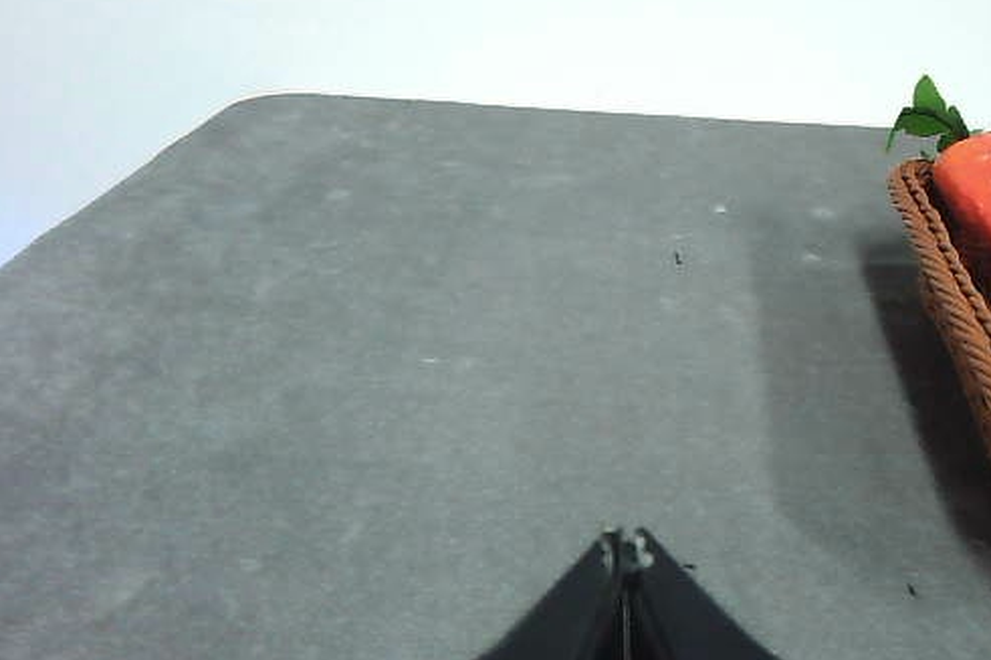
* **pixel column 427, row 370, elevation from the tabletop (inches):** 0.0
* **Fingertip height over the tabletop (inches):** 4.7
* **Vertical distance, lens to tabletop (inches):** 8.4
